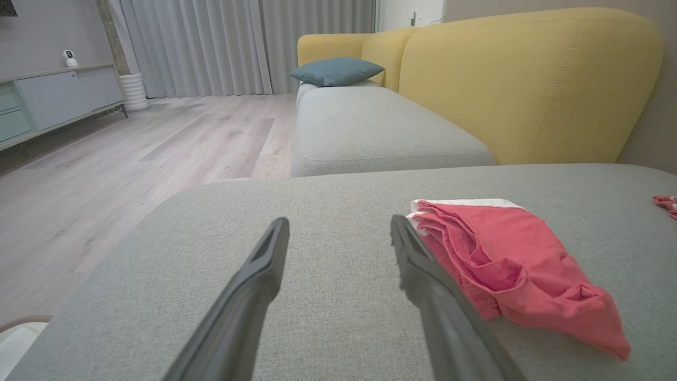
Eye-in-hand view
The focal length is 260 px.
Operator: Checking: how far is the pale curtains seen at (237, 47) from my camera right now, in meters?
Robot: 3.226 meters
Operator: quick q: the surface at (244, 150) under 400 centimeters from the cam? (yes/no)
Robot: yes
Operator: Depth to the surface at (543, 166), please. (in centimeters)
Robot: 51.7 centimeters
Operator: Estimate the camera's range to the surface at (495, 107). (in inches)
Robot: 29.2 inches
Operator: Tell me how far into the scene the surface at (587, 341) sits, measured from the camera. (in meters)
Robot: 0.180 meters
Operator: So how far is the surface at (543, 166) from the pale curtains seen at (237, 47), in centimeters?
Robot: 371.2 centimeters
